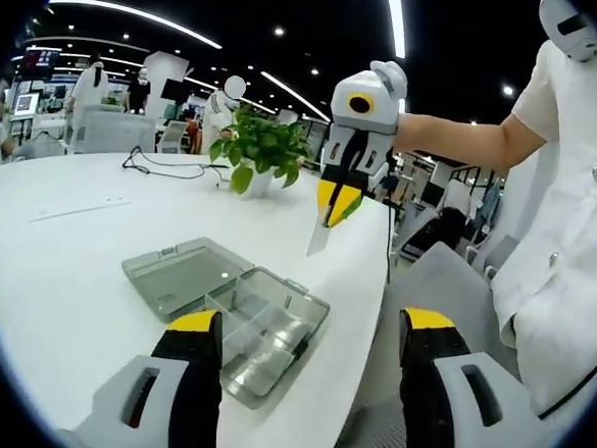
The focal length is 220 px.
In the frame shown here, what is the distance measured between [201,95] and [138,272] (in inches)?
234.89

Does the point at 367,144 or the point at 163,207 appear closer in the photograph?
the point at 367,144

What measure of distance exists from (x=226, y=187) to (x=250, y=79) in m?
5.331

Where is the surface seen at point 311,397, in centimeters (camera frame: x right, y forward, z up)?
(1.1, 17.2, -18.4)

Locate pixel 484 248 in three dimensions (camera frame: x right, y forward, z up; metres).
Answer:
(1.968, 1.647, -0.281)

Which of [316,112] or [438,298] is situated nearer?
[438,298]

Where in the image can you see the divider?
[318,243]

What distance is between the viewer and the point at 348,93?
19.1 centimetres

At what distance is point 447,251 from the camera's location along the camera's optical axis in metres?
0.339

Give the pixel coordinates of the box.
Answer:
[254, 315]

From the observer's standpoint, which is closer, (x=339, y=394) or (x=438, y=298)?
(x=339, y=394)

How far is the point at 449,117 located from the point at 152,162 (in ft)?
16.310

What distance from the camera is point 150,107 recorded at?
3.557 metres

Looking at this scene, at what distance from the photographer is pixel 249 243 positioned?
1.466 ft

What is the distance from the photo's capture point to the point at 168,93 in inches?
105.13

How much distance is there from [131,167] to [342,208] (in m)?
0.807

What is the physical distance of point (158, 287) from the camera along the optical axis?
212 millimetres

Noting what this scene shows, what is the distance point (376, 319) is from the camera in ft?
1.071

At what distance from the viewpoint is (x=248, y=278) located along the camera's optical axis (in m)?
0.285
